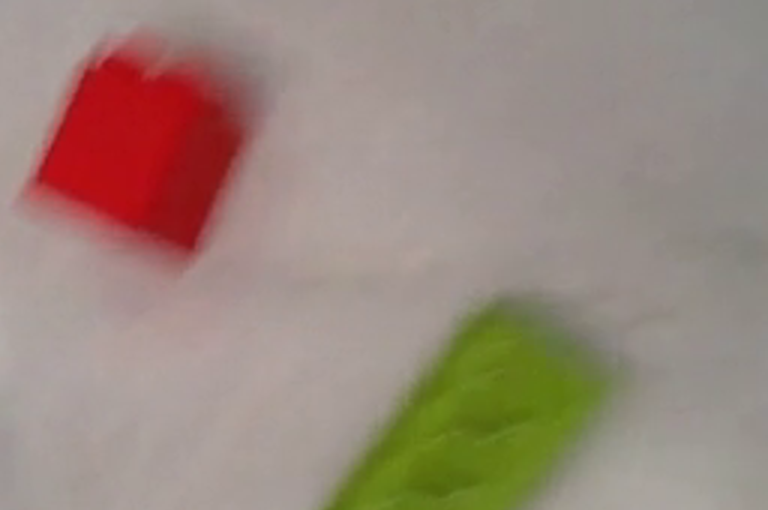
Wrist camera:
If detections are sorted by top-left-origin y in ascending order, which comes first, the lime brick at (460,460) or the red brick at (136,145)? the red brick
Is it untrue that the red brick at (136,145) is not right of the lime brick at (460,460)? no
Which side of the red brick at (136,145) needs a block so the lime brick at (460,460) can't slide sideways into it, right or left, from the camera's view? right
